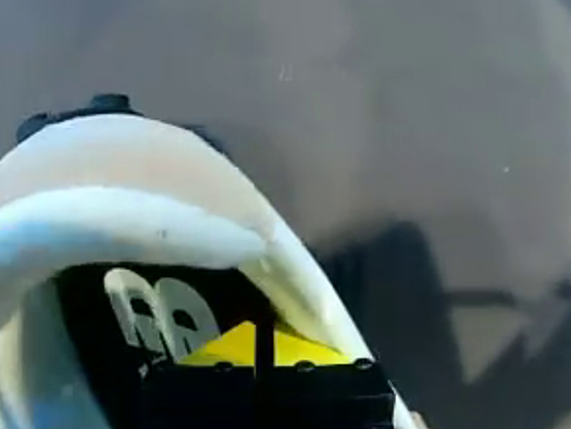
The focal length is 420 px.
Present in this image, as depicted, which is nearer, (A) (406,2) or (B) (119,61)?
(B) (119,61)

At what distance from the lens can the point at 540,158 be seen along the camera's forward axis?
0.193m

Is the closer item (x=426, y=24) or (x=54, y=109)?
(x=54, y=109)

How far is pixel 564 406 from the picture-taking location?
0.201 m

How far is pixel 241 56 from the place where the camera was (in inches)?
6.53

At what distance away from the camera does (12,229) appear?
0.230 ft

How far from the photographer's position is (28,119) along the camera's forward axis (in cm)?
15.0

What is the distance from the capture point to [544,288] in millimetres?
194

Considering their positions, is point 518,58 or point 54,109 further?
point 518,58

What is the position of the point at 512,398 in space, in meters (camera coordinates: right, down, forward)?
(0.126, 0.106, 0.192)

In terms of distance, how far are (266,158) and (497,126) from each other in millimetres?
118

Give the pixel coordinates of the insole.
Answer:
[154, 315]

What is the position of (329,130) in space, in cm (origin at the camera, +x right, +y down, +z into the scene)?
(1.9, -3.5, 17.3)

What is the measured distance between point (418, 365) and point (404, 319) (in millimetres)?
25

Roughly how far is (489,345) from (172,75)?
0.198 meters

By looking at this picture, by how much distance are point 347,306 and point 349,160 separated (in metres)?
0.062

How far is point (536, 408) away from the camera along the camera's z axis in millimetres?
196

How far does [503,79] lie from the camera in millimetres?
189
